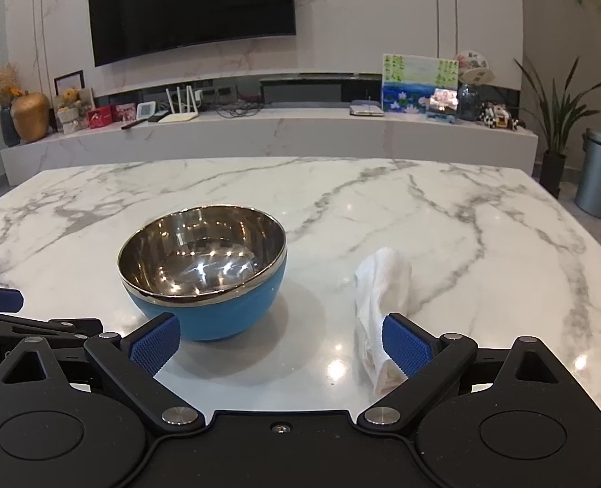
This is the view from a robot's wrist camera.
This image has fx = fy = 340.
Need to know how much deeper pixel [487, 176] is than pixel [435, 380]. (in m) It's 0.49 m farther away.
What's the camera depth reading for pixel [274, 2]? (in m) Approximately 1.34 m.
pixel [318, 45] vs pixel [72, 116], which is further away Pixel [72, 116], it's more distant.
